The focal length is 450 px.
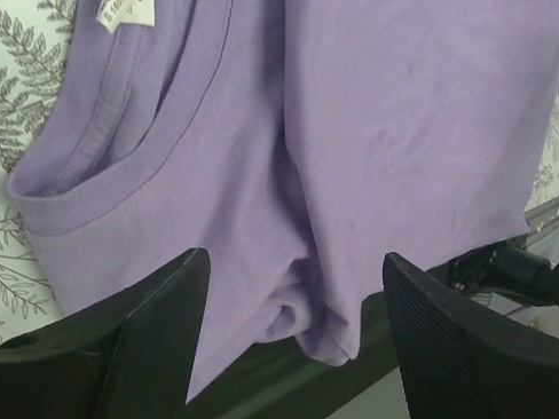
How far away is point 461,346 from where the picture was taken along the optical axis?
0.242 feet

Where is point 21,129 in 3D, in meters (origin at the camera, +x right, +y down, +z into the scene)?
(-0.104, -0.032, 0.182)

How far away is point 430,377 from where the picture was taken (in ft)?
0.299

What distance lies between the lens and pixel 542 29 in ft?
1.497

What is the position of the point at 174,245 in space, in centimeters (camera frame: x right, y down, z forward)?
(-5.7, 2.0, 24.7)

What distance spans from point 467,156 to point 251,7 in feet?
0.959

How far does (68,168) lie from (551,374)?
0.641 feet

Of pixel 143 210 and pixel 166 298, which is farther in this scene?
pixel 143 210

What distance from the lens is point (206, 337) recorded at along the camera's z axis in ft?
0.841

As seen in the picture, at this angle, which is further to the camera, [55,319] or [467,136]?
[467,136]

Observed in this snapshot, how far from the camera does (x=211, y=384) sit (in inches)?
11.87

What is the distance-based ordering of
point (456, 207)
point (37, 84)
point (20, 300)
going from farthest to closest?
point (456, 207), point (20, 300), point (37, 84)

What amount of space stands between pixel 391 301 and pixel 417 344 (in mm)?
29

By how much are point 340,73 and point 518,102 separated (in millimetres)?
290

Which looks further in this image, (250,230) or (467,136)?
(467,136)

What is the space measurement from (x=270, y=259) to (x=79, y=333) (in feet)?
0.630

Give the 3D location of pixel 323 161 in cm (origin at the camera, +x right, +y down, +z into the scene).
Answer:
(2.8, -3.0, 28.7)

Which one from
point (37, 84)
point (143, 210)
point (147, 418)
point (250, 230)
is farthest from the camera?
point (250, 230)

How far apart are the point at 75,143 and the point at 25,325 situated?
0.286 ft

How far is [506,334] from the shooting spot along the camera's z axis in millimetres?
77

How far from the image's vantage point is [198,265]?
136 mm

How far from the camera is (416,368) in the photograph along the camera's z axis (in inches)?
3.99

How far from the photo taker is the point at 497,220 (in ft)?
1.746
